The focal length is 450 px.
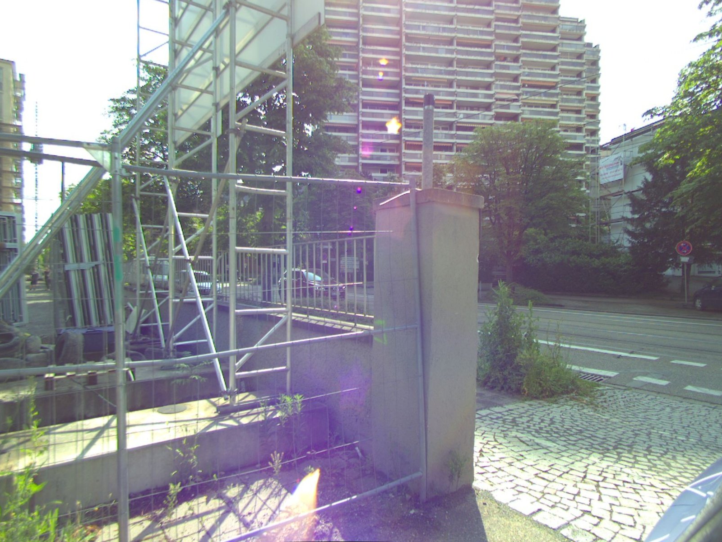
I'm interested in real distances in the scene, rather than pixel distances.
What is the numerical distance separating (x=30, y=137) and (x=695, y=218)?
26330 millimetres

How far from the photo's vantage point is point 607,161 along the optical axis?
1435 inches

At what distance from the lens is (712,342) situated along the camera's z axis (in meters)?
10.2

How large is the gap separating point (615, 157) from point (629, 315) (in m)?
23.8

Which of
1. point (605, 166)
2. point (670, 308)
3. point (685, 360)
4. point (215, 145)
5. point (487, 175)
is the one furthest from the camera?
point (605, 166)

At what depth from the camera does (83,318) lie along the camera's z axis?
26.4ft

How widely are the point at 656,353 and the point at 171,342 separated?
8.94m

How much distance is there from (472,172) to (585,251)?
941cm

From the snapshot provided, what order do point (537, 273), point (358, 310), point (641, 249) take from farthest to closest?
point (537, 273) > point (641, 249) > point (358, 310)

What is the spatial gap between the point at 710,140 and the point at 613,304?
7.80m

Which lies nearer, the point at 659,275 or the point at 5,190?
the point at 659,275

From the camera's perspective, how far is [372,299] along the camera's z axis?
3.14 meters

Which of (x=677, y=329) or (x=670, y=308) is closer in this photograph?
(x=677, y=329)

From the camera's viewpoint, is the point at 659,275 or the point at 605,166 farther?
the point at 605,166

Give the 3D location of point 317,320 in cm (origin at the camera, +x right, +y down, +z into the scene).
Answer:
(-41, 44, 413)

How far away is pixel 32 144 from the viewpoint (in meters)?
1.76

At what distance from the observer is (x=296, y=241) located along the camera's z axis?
177 inches

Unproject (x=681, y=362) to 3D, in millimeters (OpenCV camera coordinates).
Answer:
(5730, 1562, 8331)

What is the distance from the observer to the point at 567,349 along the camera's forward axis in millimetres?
9612

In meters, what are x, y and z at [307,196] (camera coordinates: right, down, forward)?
(-4.76, -6.22, 38.89)

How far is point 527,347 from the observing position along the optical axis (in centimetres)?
984

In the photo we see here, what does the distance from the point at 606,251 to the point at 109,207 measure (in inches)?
1168

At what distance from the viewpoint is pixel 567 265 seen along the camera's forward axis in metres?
28.1
